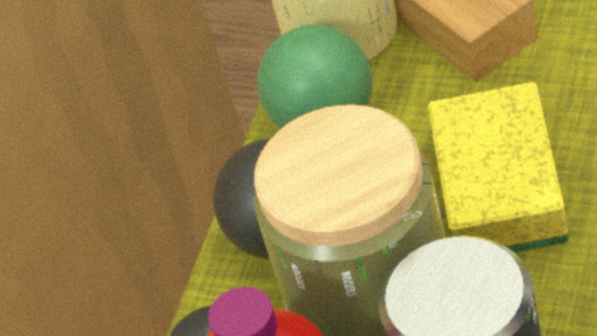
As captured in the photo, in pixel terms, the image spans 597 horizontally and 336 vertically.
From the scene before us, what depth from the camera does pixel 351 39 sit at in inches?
46.76

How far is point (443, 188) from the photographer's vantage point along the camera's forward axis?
1.130 m

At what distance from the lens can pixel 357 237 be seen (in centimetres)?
99.6

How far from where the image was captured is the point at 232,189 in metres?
1.120

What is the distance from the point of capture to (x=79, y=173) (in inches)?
66.84

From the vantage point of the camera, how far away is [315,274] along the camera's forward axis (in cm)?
101.4

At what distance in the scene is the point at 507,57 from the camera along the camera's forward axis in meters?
1.223

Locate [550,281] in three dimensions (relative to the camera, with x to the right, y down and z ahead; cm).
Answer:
(13.5, 6.1, 111.1)

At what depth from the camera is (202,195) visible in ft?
6.418

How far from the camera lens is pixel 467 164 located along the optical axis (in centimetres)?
113.6
